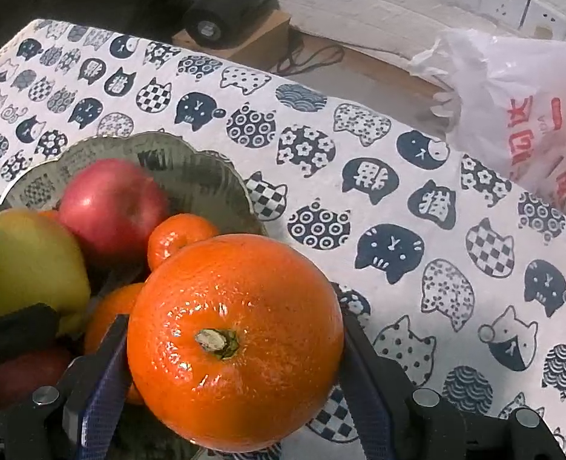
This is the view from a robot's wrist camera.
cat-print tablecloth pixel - (463, 262)
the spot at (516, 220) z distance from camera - 9 inches
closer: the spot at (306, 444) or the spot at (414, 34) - the spot at (306, 444)
